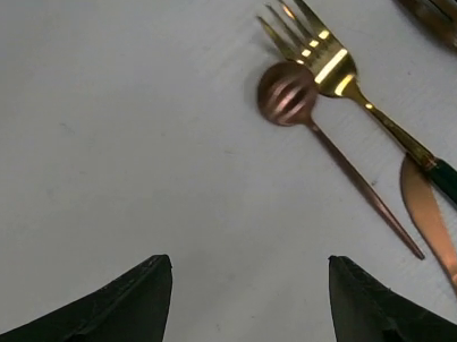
[request] If the copper knife near [442, 246] were slid right in the camera's view with the gripper held still, would the two get closer?
[reply] No.
[request] If this photo were placed immediately to the right of another photo, would the green-handled fork near [408, 147] be closer to the join than to this photo's outer edge?
[reply] No.
[request] Going by the picture, should the copper knife near [442, 246] be shifted left or right to make it less off-centre?
[reply] Left.
[request] With pixel columns counted from the left edge, is the centre column minus the small copper spoon near [346, 165]'s column positive or negative?
[reply] Negative.
[request] For 'the gripper does not have the small copper spoon near [346, 165] on its ___ side' to be inaccurate in the camera view, which word goes in the blank, left or right?
[reply] Right.
